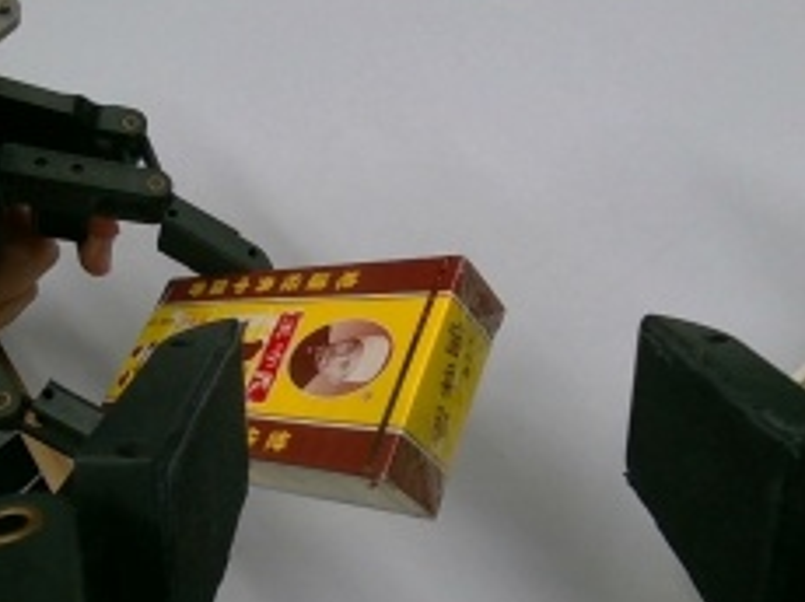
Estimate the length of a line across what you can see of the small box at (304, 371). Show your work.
Real size ≈ 6.0 cm
Edge pixels: (283, 487), (323, 267)
Apparent size = √((323 - 283)² + (487 - 267)²) = 224 px
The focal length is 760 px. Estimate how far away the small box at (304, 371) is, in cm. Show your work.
Depth = focal length · real size / apparent size = 760 · 6.0 / 224 = 20.4 cm
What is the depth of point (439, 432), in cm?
17.6
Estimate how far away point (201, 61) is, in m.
0.446
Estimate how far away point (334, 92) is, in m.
0.415
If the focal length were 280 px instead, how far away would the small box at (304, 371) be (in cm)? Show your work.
Depth = focal length · real size / apparent size = 280 · 6.0 / 224 = 7.5 cm
